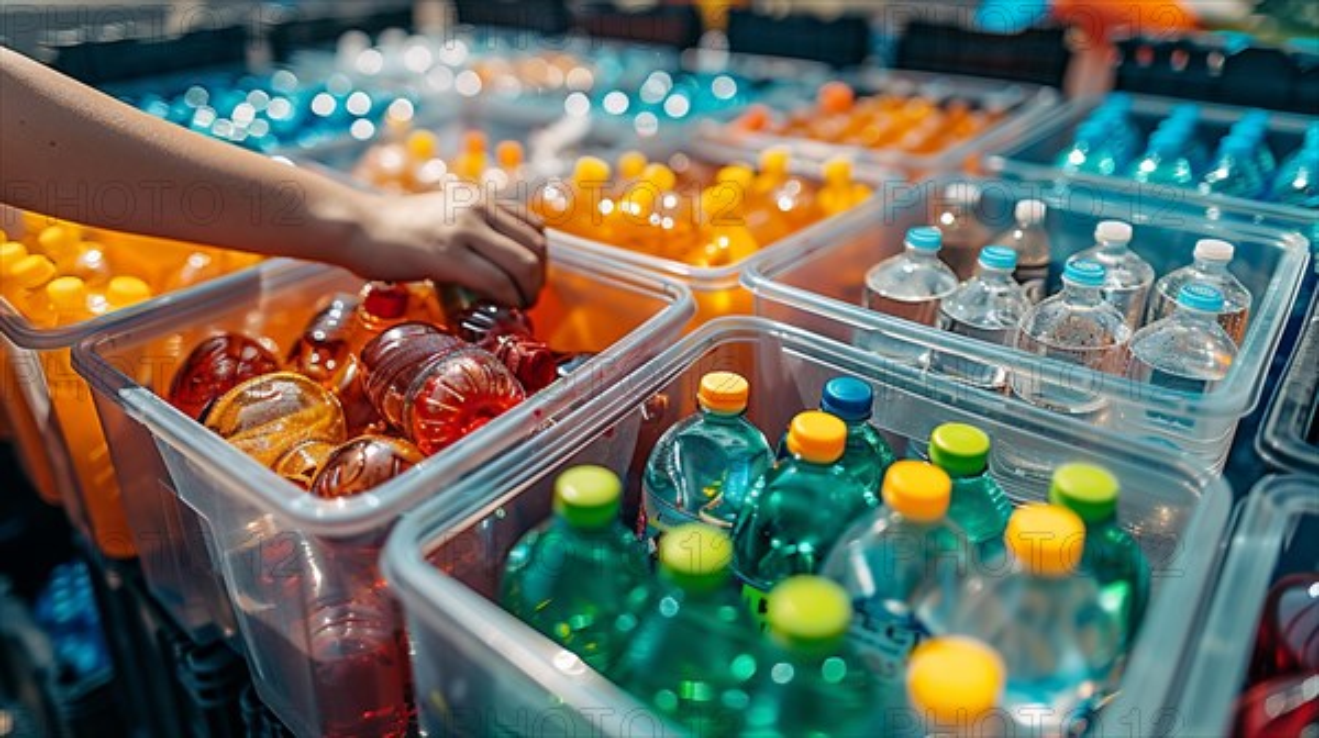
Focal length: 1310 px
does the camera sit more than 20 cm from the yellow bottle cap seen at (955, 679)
Yes

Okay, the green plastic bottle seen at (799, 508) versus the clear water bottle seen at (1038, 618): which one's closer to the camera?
The clear water bottle

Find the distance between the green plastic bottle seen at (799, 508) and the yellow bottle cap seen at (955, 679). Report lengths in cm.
14.0 cm

